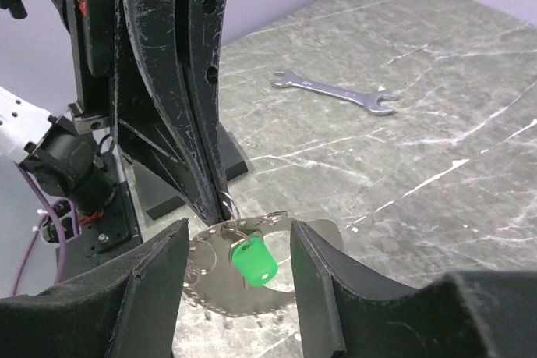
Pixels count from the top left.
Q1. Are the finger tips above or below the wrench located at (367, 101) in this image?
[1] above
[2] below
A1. 2

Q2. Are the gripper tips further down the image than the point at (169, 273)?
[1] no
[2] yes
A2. 1

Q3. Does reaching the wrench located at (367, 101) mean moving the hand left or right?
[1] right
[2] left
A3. 1

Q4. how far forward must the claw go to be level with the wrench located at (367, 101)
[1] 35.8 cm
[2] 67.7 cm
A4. 1

